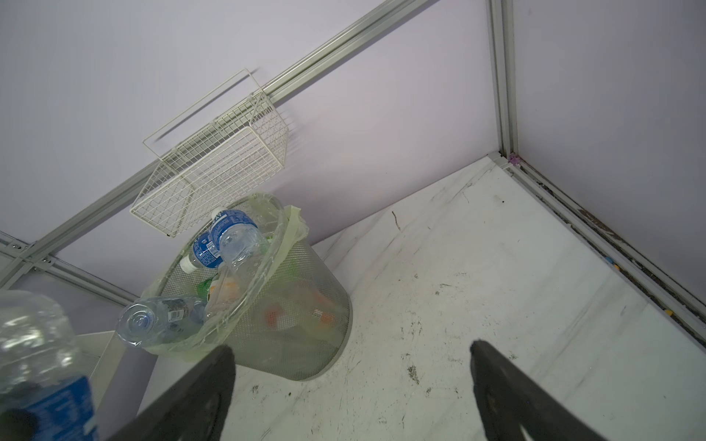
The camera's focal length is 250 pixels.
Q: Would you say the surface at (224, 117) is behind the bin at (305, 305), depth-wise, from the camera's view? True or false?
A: True
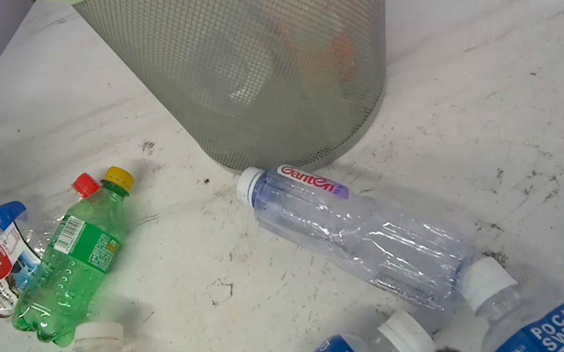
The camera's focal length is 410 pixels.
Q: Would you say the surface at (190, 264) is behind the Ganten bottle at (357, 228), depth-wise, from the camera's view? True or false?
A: True
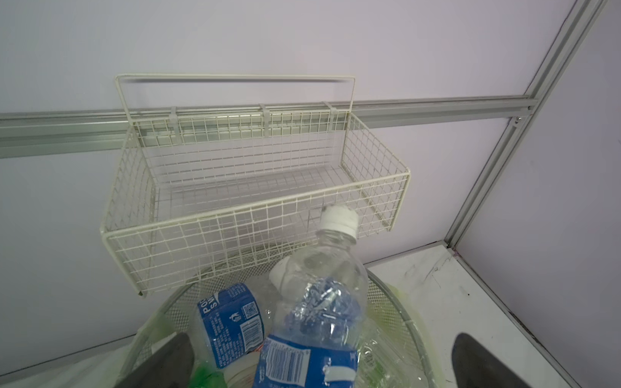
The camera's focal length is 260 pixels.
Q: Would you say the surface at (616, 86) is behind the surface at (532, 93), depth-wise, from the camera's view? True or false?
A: False
